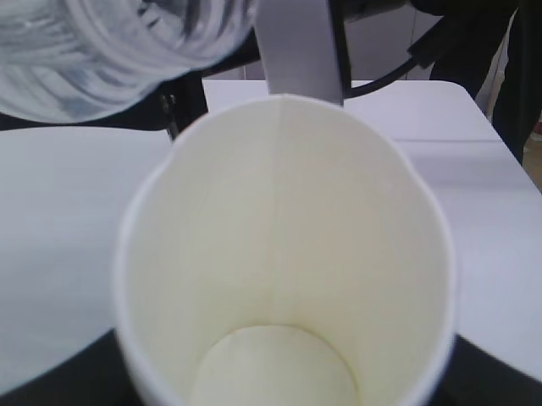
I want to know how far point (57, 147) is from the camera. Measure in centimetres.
It's roughly 40.3 centimetres from the lens.
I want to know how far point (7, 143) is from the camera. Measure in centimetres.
It's roughly 41.4 centimetres from the lens.
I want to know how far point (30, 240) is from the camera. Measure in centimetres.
It's roughly 28.8 centimetres from the lens.
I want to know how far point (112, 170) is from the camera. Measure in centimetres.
It's roughly 36.2 centimetres from the lens.
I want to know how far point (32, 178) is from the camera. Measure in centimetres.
It's roughly 35.7 centimetres from the lens.
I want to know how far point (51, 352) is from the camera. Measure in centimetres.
It's roughly 21.4 centimetres from the lens.
